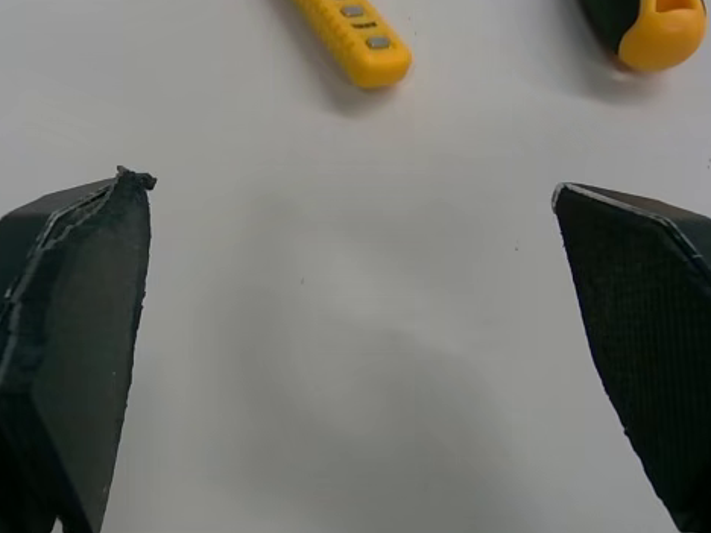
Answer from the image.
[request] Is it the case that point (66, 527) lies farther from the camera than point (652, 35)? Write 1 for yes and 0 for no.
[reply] 0
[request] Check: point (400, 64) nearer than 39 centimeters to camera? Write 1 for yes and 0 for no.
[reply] 1
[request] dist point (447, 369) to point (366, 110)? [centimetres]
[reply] Around 7.8 centimeters
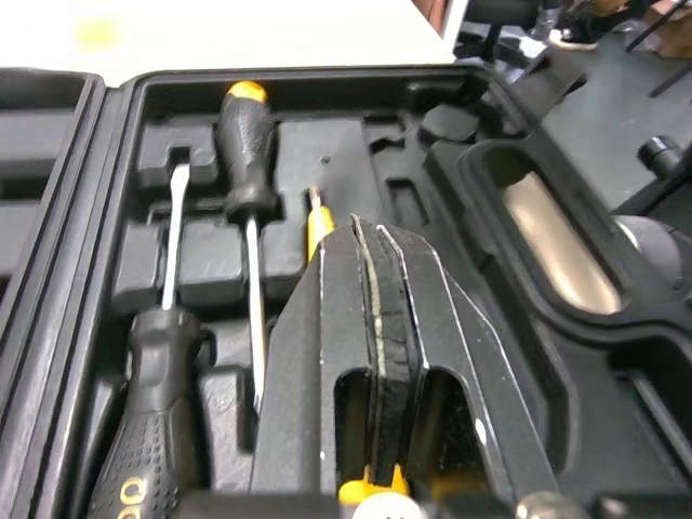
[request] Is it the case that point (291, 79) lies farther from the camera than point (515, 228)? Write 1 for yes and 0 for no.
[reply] 1
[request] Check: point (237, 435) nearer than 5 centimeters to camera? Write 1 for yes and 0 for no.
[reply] 0
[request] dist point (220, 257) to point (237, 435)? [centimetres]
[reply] Around 6.1 centimeters
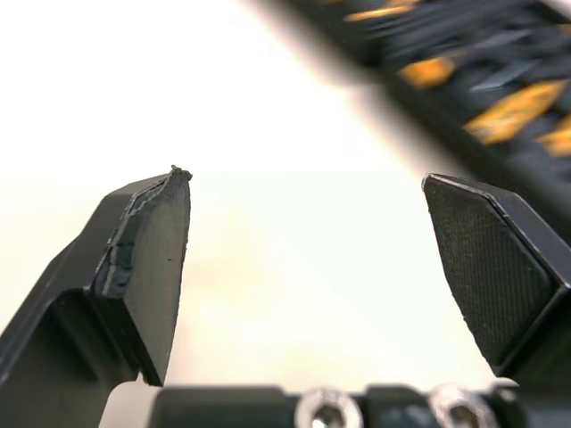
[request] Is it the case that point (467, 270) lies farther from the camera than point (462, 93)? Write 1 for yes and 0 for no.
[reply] 0
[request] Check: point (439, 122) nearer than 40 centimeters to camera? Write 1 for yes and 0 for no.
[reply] 1
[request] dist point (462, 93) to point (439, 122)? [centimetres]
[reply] Around 2.8 centimeters
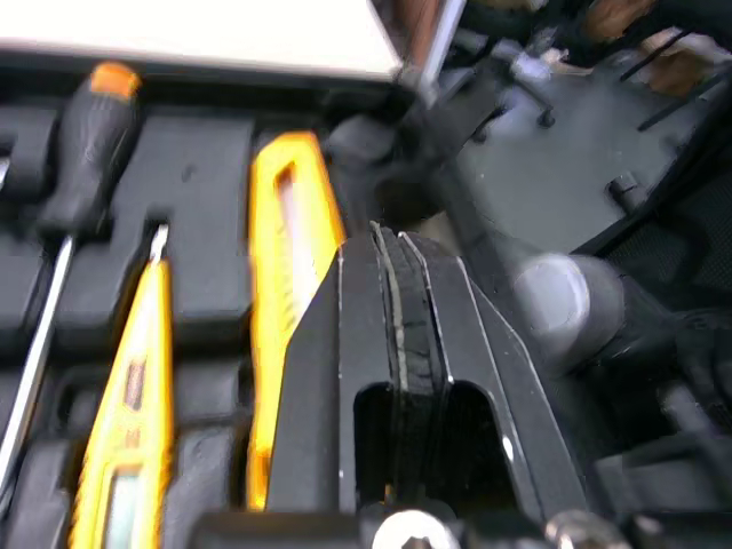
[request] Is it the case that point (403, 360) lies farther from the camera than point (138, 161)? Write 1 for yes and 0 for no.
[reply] 0
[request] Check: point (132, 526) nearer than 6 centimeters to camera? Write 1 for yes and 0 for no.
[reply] 0
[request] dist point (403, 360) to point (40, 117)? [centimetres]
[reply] Around 17.7 centimeters
